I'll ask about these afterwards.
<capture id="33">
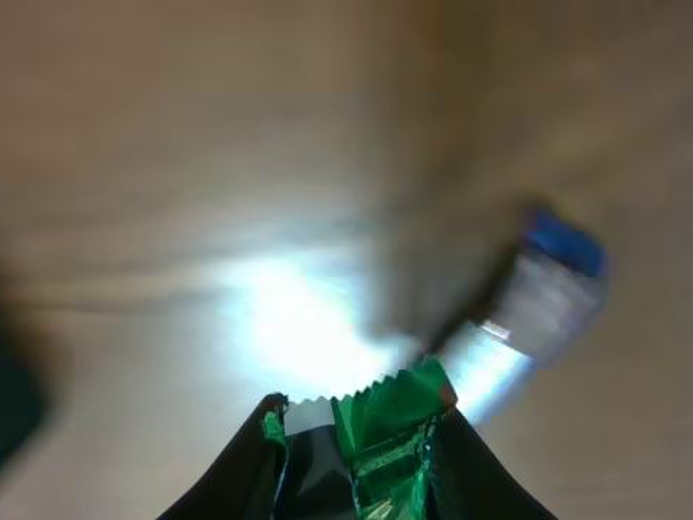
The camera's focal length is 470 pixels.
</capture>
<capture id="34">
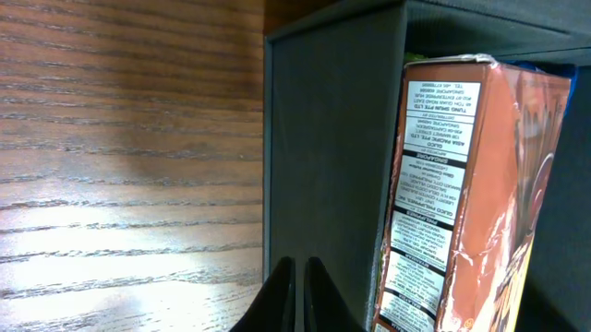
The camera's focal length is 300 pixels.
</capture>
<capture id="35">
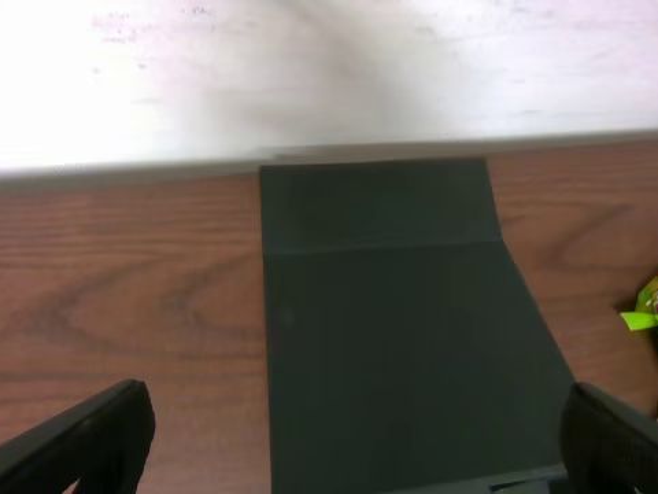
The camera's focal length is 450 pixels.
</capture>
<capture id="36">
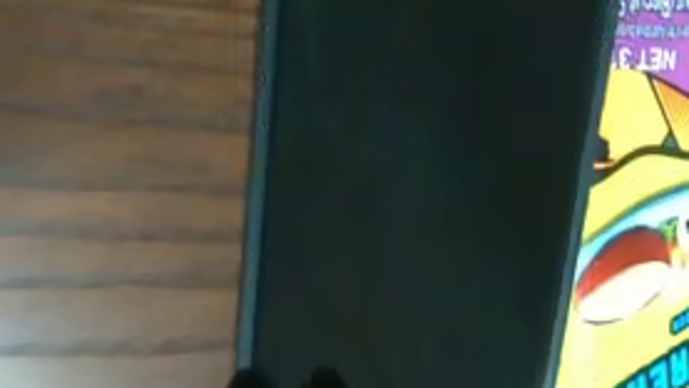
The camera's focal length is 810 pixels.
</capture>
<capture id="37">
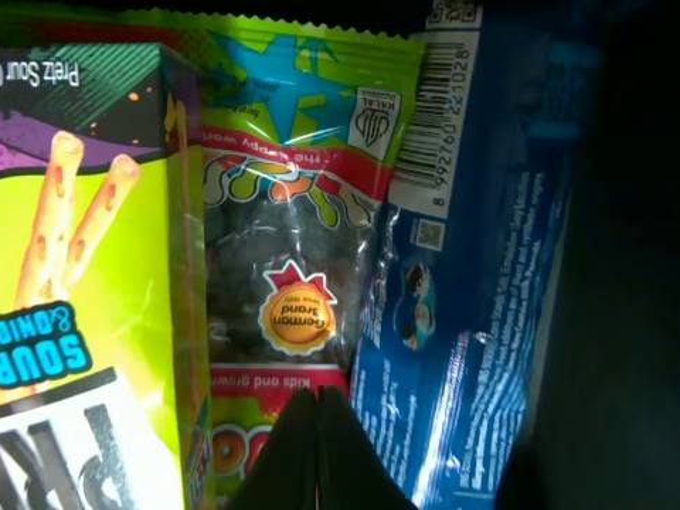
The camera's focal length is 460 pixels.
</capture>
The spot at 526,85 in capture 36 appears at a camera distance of 0.10 metres.
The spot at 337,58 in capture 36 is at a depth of 0.14 metres.
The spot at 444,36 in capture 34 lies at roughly 0.09 metres from the camera.
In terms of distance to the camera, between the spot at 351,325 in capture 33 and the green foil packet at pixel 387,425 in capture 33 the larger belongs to the spot at 351,325 in capture 33.
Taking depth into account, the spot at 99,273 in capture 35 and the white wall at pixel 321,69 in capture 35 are 0.22 metres apart.
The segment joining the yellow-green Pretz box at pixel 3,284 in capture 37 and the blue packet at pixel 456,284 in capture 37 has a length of 0.09 metres.
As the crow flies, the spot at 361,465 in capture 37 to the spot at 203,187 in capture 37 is 0.07 metres.
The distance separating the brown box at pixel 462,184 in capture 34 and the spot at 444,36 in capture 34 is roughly 0.05 metres.
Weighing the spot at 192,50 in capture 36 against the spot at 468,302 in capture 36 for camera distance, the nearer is the spot at 468,302 in capture 36.
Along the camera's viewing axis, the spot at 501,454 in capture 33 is 0.23 metres out.
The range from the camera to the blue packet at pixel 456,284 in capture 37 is 0.10 metres.
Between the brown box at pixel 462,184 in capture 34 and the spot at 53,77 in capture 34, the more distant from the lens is the spot at 53,77 in capture 34.
